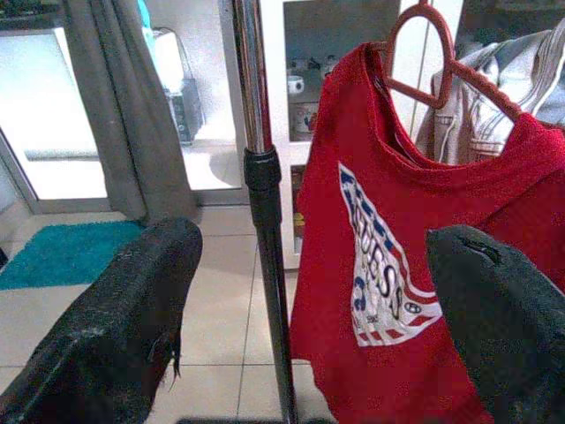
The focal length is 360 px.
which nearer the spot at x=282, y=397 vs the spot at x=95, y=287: the spot at x=95, y=287
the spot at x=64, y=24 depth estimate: 95.1 centimetres
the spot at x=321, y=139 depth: 44.2 centimetres
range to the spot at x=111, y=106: 105.7 centimetres
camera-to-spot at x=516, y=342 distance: 6.6 centimetres
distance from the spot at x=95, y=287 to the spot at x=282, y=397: 53.5 centimetres
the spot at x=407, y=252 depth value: 30.9 centimetres
